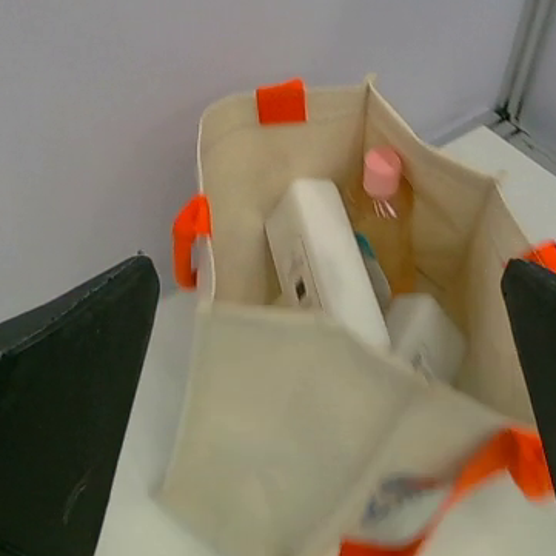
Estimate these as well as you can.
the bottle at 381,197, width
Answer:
5.6 cm.
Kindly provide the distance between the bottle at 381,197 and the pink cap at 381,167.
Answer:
2.9 cm.
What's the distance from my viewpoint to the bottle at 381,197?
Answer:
51.6 cm.
